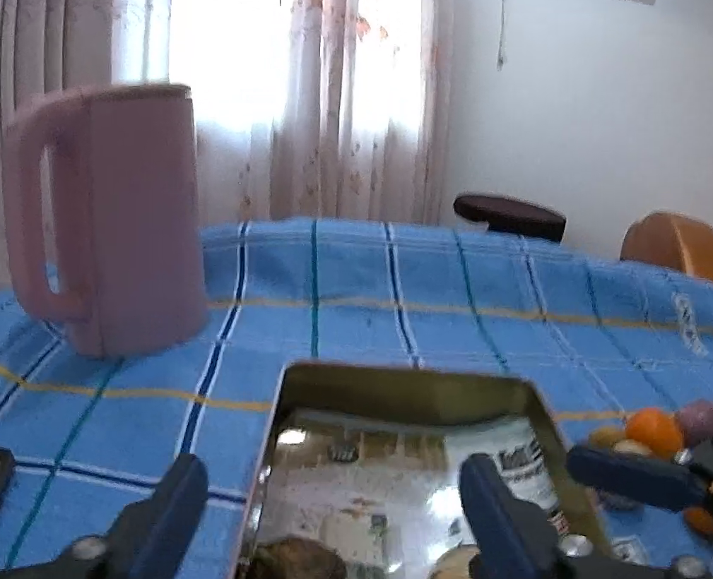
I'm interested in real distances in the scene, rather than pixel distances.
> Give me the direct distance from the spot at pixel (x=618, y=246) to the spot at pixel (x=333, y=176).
178.8 cm.
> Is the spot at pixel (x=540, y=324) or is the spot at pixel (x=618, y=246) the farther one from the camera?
The spot at pixel (x=618, y=246).
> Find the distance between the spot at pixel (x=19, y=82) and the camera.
56.6 cm.
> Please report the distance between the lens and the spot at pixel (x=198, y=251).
36.2 cm.
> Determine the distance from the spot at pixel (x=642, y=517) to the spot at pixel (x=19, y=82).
104.3 cm.
